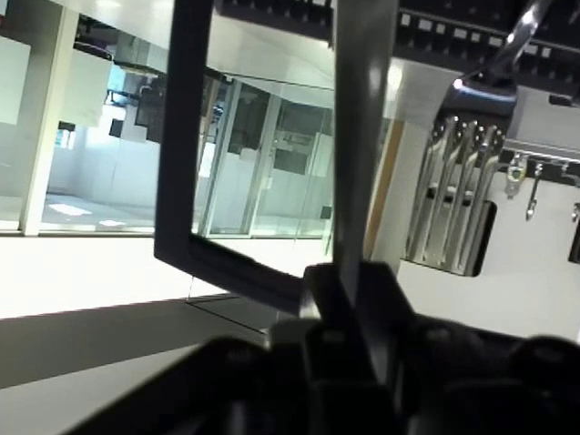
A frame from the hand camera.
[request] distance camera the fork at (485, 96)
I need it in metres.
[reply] about 0.224 metres
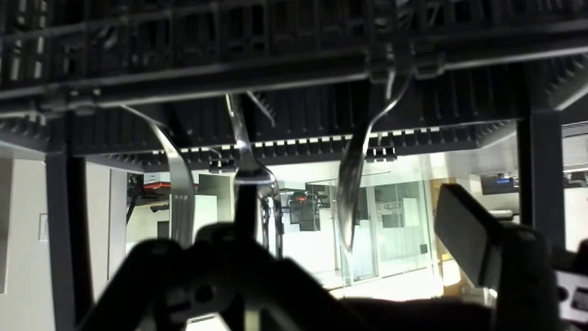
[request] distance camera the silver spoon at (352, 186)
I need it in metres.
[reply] about 0.171 metres
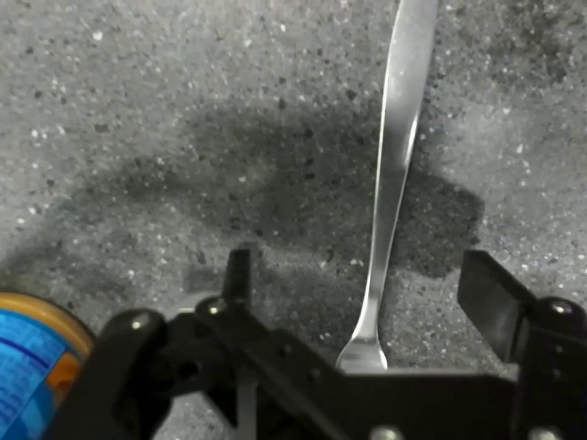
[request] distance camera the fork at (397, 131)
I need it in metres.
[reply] about 0.161 metres
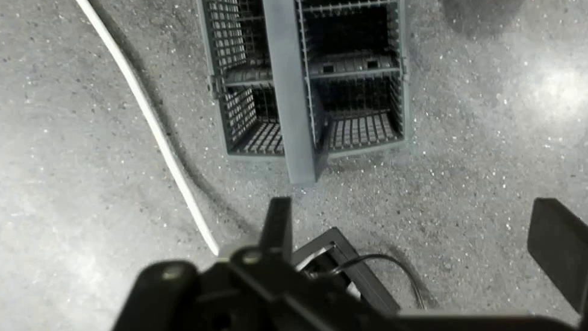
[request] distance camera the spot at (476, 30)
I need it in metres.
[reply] about 0.423 metres
